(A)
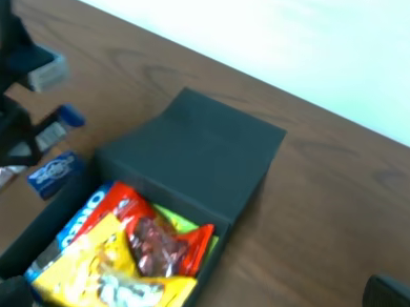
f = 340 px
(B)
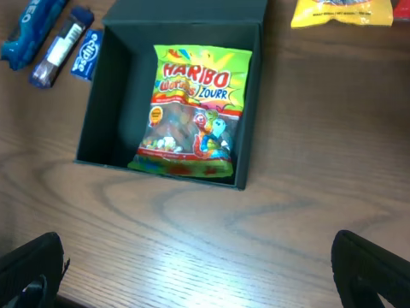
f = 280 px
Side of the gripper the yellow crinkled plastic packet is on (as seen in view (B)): right
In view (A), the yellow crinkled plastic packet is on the left.
